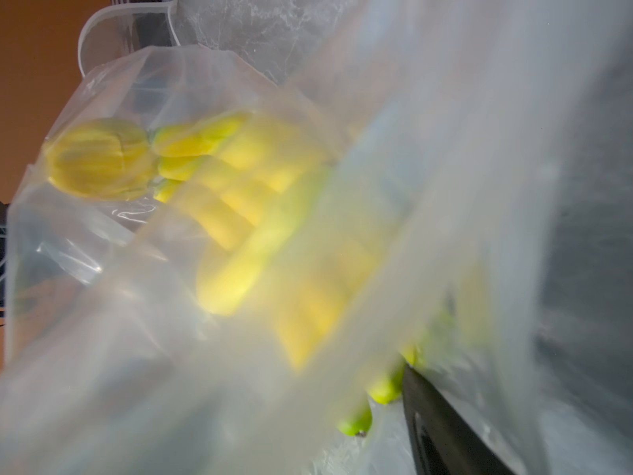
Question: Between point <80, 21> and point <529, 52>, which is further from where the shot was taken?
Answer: Point <80, 21>

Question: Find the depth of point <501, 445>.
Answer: About 108 mm

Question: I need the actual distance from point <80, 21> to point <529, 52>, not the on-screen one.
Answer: About 853 mm

